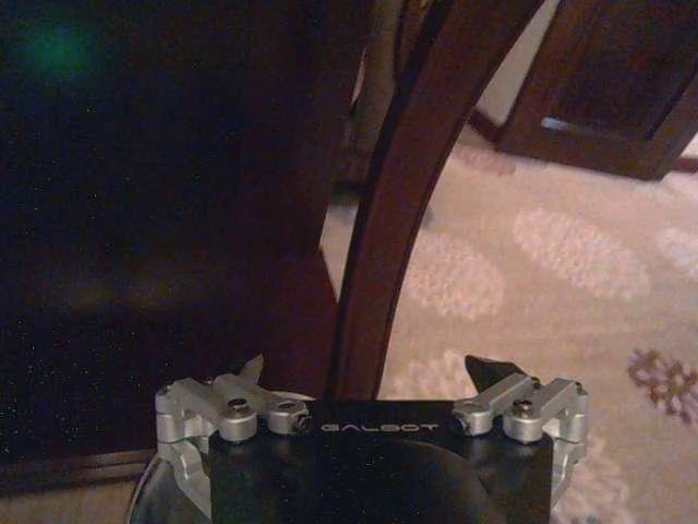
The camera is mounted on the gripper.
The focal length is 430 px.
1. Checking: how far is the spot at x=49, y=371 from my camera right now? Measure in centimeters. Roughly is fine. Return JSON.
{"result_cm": 62}
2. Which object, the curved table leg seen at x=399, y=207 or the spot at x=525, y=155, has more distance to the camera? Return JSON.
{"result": "spot at x=525, y=155"}
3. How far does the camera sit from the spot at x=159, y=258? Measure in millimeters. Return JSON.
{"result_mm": 712}
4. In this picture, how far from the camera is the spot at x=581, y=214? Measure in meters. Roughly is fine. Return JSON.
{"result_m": 1.55}
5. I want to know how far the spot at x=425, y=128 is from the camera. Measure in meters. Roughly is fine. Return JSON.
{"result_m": 0.40}
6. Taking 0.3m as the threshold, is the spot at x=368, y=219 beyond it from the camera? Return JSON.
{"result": true}
